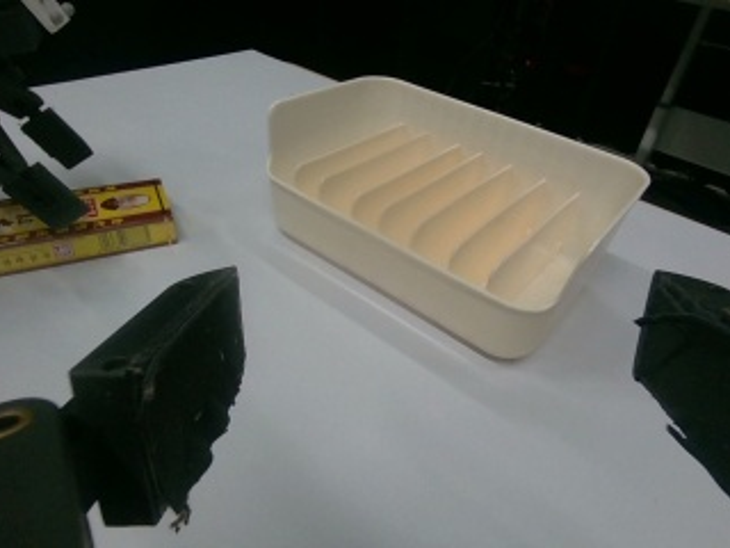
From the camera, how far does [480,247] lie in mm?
304

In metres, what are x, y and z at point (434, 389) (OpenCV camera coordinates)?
(0.039, 0.065, 0.278)

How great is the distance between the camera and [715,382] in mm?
72

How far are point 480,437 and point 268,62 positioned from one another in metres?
0.634

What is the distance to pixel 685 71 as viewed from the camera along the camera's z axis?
143.3cm

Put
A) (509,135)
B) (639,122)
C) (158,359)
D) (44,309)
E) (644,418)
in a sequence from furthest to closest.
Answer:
(639,122)
(509,135)
(44,309)
(644,418)
(158,359)

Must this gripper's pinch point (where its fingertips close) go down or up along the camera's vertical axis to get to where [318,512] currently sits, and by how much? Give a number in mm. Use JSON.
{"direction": "down", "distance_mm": 99}

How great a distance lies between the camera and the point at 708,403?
0.241ft

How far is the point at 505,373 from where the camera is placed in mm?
290

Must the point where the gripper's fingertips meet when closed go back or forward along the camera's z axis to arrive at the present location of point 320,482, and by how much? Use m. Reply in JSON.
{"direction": "forward", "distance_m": 0.119}

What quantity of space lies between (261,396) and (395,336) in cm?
8.9

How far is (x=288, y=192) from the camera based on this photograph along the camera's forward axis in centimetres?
34.2

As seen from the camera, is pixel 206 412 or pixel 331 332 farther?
pixel 331 332

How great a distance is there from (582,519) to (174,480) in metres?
0.216

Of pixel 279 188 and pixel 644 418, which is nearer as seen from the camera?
pixel 644 418

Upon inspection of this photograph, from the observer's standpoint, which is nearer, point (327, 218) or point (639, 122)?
point (327, 218)

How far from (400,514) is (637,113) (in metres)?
2.031

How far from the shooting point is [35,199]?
289 millimetres

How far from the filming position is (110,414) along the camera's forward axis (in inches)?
2.51

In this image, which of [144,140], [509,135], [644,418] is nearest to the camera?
[644,418]

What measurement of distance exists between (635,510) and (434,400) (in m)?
0.108

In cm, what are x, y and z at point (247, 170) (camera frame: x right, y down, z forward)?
(-10.8, -9.6, 46.2)

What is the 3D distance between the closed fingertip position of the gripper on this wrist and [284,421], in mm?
169

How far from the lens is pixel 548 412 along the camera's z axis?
10.60 inches

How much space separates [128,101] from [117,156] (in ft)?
0.457

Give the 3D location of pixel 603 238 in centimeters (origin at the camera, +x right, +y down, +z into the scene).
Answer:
(12.2, -1.8, 24.7)

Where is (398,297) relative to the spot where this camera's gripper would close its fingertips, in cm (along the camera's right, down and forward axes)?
(0.8, 0.9, 21.2)
